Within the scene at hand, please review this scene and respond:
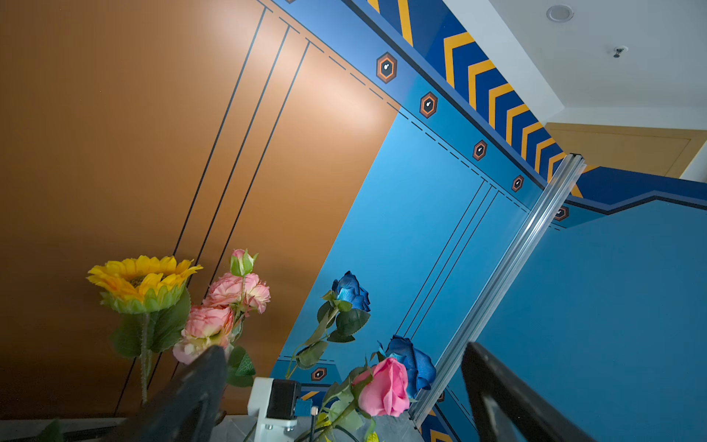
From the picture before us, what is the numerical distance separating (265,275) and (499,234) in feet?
2.21

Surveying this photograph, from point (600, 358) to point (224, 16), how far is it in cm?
98.1

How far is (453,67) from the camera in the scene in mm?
501

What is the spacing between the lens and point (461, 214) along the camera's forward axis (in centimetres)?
65.6

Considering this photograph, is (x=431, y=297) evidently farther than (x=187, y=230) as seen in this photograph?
Yes

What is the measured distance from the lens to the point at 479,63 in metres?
0.52

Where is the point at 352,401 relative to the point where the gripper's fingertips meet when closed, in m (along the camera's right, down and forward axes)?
(0.008, 0.148, 0.189)

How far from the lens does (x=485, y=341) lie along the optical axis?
0.79 m

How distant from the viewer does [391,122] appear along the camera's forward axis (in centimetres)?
49.4

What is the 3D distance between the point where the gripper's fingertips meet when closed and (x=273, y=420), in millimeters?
212

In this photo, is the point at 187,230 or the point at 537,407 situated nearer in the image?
the point at 537,407

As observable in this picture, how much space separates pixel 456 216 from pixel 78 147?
28.83 inches

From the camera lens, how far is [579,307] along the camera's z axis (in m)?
0.63

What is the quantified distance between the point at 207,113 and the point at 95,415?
58.4 centimetres

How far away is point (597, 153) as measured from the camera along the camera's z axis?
1925 mm

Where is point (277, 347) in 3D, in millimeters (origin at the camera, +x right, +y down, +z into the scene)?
(-161, 288, 583)

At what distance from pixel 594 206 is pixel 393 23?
695 mm

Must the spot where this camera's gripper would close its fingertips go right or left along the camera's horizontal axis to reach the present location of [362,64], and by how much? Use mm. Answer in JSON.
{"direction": "right", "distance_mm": 29}

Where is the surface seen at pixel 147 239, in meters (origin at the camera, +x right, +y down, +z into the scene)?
(-0.327, 0.035, 0.406)

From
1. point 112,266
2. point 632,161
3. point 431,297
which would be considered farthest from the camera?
point 632,161

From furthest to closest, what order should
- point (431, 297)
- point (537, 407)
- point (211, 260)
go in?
1. point (431, 297)
2. point (211, 260)
3. point (537, 407)

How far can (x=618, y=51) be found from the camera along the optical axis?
1513 mm

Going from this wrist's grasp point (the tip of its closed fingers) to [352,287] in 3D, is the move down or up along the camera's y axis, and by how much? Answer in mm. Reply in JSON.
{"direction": "down", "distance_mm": 43}

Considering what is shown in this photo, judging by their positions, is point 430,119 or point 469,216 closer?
point 430,119

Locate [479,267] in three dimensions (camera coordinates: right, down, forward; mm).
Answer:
(411, 148, 762)

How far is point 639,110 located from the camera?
1.80 metres

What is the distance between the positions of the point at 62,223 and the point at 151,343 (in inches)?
10.21
